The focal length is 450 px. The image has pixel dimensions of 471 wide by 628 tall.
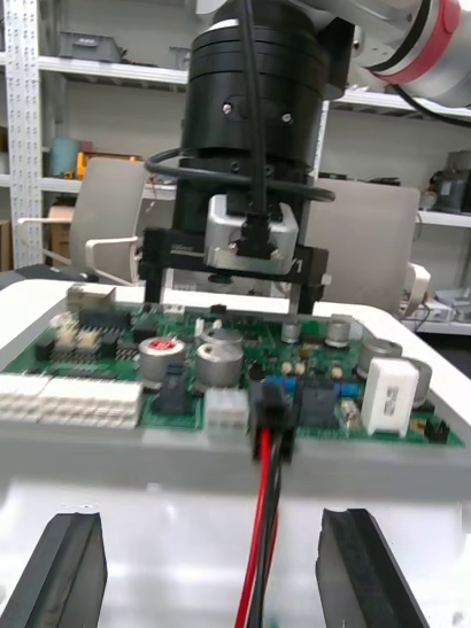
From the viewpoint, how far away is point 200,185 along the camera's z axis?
27.1cm

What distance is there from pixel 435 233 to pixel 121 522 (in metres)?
3.051

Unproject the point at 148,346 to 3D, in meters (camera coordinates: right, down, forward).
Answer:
(-0.034, 0.013, 0.178)

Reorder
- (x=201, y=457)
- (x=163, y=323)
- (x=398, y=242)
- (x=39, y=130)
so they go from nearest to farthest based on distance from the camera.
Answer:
(x=201, y=457)
(x=163, y=323)
(x=398, y=242)
(x=39, y=130)

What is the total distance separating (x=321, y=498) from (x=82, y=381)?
0.091 metres

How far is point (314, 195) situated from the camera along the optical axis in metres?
0.262

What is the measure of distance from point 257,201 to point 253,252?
0.024m

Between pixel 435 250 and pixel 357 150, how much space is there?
2.641ft

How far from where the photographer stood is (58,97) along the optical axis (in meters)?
2.415

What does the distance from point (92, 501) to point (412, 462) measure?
106 millimetres

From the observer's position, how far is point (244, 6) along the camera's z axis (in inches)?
7.16

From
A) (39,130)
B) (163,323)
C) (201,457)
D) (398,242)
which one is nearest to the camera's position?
(201,457)

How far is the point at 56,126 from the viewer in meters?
2.484

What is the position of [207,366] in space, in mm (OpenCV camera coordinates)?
(-11, 21, 174)

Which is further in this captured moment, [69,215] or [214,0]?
[69,215]

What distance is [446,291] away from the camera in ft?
9.169

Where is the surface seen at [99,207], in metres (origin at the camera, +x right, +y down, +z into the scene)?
(-0.543, -0.426, 1.786)

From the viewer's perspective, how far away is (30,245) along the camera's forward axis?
198.1cm

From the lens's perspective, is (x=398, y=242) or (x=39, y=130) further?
(x=39, y=130)

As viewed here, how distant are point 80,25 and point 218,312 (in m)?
2.729

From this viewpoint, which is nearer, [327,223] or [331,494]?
[331,494]

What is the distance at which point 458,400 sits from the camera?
535mm

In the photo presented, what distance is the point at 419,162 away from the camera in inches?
108.75
